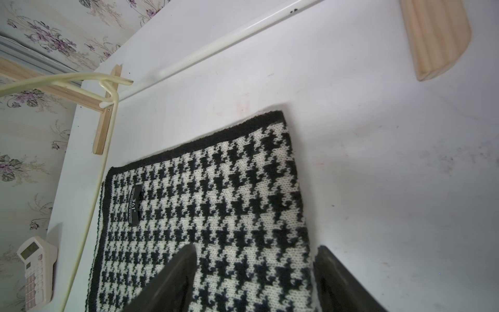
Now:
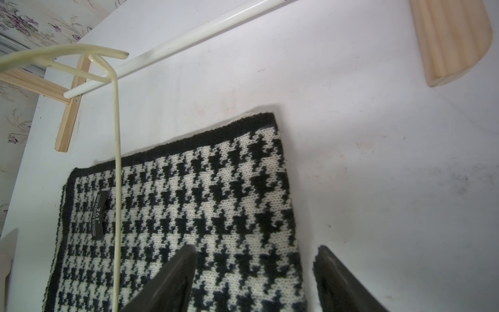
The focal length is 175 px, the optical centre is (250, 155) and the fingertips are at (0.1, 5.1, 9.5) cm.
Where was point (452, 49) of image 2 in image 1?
[436, 47]
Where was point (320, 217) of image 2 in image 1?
[325, 198]
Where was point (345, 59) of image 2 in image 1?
[344, 61]
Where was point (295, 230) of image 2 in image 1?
[302, 209]
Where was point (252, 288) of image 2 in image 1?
[267, 257]
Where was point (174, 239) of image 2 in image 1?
[199, 221]
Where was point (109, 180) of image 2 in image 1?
[142, 175]
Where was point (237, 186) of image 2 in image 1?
[252, 173]
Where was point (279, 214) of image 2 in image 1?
[288, 196]
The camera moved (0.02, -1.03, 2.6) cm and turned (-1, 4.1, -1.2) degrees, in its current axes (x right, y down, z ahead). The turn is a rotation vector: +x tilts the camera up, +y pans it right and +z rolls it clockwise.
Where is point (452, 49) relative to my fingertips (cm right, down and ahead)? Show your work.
Same point in image 1: (436, 47)
Lens distortion: small
Without the rotation = (436, 47) rotated by (1, -4.1, 1.2) degrees = (415, 54)
Parallax in x = 415 - 452 = -37 px
Pixels from centre = 415 - 250 = 165 px
Depth = (focal length * move right - pixels from centre * move ahead) / parallax = (175 * 0.02 - 165 * 2.6) / (-37) = (3.5 - 429) / (-37) = -425.5 / (-37) = 11.5 cm
Right of the camera ~ 13.3 cm
Down from the camera ~ -6.5 cm
From the fingertips = (right, down, depth) - fingertips = (13.3, -6.5, 11.5) - (0.1, 5.1, 9.5) = (13.2, -11.6, 2.0) cm
Would the fingertips close on that exact spot? no
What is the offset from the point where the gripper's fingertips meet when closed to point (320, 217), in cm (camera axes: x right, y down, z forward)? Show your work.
Same point in image 1: (325, 198)
Lens distortion: small
Without the rotation = (325, 198) rotated by (1, -4.1, 1.2) degrees = (309, 195)
Parallax in y = 195 - 217 = -22 px
Pixels from centre = 195 - 155 = 40 px
Depth = (focal length * move down - pixels from centre * move ahead) / parallax = (175 * (-1.03) - 40 * 2.6) / (-22) = (-180.25 - 104) / (-22) = -284.25 / (-22) = 12.9 cm
Right of the camera ~ 5.1 cm
Down from the camera ~ 4.3 cm
From the fingertips = (right, down, depth) - fingertips = (5.1, 4.3, 12.9) - (0.1, 5.1, 9.5) = (5.0, -0.8, 3.4) cm
Would the fingertips close on that exact spot? no
